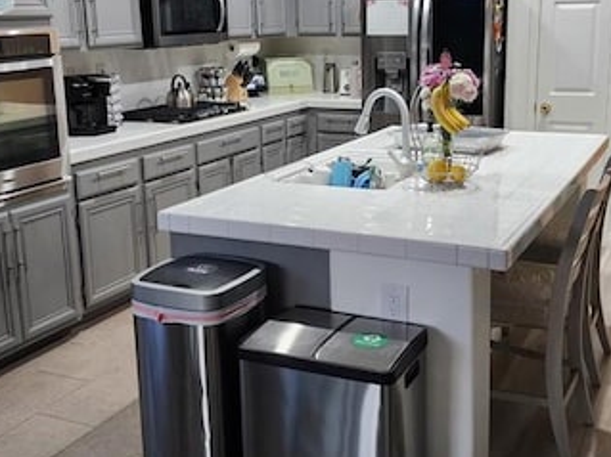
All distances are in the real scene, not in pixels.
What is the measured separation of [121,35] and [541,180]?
250cm

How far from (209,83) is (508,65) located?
193 centimetres

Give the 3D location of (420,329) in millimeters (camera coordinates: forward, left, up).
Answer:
(2136, -309, -270)

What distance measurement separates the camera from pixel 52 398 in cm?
320

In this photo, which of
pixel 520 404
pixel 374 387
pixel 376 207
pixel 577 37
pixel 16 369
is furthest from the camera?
pixel 577 37

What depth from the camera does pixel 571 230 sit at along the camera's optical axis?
2.42 m

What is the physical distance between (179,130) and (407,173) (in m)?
1.60

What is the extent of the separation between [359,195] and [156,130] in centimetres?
185

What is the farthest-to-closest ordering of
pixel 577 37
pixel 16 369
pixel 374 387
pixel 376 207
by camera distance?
1. pixel 577 37
2. pixel 16 369
3. pixel 376 207
4. pixel 374 387

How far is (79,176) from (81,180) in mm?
21

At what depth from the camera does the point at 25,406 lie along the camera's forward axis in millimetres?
3146

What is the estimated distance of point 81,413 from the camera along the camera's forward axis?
121 inches

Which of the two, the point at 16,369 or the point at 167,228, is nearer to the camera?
the point at 167,228

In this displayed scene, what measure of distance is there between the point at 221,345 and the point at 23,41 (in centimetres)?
173

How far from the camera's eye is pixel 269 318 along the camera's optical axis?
233cm

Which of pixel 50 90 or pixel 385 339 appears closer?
pixel 385 339

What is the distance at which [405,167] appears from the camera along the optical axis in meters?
3.06

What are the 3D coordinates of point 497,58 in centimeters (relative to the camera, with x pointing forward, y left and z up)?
(478, -117, 104)

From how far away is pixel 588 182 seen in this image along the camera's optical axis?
476 cm

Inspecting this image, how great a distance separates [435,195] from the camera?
2.57 m

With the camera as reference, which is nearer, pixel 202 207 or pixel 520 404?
pixel 202 207

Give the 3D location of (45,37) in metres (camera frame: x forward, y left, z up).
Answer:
(3.28, 1.07, 0.79)

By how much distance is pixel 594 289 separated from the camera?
325 cm
